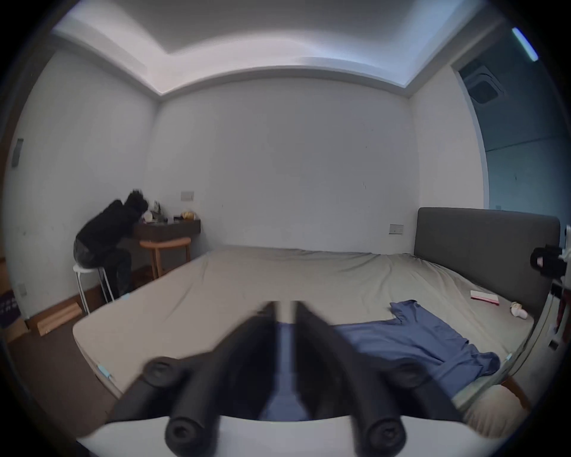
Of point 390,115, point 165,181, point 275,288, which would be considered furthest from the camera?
point 165,181

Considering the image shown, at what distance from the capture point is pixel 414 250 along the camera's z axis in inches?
56.33

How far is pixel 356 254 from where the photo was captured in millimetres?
1432

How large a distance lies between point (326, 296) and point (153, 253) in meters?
1.23

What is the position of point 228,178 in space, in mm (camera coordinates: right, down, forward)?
(-553, -491, 1540)

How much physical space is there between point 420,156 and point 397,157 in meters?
0.31

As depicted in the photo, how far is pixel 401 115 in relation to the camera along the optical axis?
4.348 feet

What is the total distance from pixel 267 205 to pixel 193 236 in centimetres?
87.1

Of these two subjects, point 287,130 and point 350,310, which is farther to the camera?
point 287,130

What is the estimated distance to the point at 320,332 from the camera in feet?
0.23

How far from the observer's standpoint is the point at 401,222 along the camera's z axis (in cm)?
147.0

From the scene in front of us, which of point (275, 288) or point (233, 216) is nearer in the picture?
point (275, 288)

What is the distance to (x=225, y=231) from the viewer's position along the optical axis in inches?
63.03

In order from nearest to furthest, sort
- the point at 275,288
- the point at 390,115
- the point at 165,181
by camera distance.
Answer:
the point at 275,288 → the point at 390,115 → the point at 165,181

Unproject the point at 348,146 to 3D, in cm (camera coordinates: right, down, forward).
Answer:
(60.5, -79.4, 142.9)

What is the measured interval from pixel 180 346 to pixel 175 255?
1.13 m

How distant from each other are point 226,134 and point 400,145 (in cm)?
182.1

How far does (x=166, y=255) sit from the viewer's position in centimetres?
119.9

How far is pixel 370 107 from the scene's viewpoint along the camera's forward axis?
135.3 centimetres

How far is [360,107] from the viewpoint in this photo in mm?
1363

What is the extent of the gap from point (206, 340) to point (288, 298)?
39.3 cm

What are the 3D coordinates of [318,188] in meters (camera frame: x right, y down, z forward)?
(0.298, -0.372, 1.497)

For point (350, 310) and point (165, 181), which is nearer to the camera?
point (350, 310)
